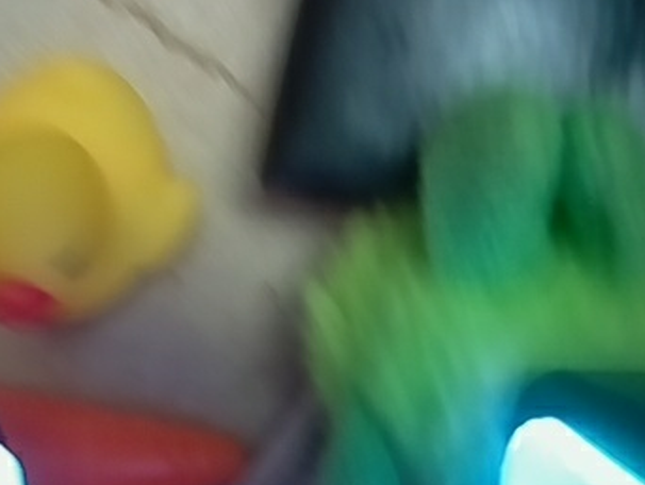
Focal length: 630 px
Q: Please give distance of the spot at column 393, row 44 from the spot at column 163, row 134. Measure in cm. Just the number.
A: 3.4
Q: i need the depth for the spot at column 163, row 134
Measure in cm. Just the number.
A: 8.7
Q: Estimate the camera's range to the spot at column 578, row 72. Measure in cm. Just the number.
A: 8.1
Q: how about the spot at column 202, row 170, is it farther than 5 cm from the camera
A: Yes
